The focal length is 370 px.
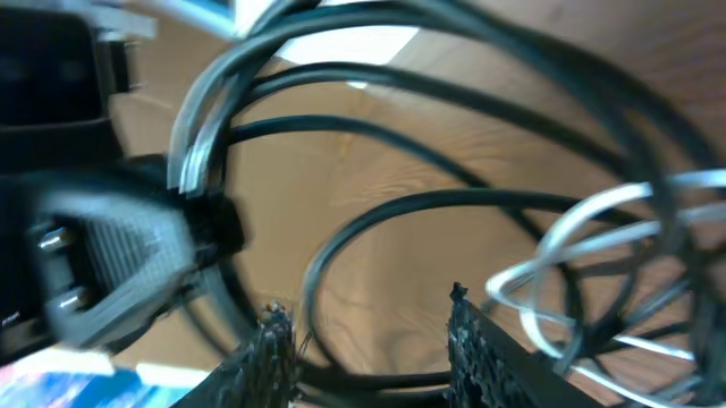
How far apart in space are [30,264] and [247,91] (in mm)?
104

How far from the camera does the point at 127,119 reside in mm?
842

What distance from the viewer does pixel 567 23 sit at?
1.090ft

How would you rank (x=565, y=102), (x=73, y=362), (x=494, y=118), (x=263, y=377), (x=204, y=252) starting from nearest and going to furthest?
(x=263, y=377) → (x=204, y=252) → (x=565, y=102) → (x=494, y=118) → (x=73, y=362)

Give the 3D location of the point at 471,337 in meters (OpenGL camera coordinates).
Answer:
(0.023, -0.028, -0.077)

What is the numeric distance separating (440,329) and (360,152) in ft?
1.761

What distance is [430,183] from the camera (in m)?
0.493

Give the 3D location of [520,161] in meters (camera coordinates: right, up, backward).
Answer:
(0.148, 0.038, -0.340)

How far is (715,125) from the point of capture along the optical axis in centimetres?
20.1

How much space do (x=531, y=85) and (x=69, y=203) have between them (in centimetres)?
37.0

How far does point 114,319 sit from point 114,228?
29 mm

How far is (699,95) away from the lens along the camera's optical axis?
0.697 feet

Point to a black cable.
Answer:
(378, 384)

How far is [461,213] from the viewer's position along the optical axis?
40.8cm

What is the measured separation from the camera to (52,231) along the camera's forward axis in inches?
4.68

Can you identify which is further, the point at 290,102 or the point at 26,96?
the point at 290,102

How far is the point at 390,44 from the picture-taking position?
2.624ft

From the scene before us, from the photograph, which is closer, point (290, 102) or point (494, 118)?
point (494, 118)
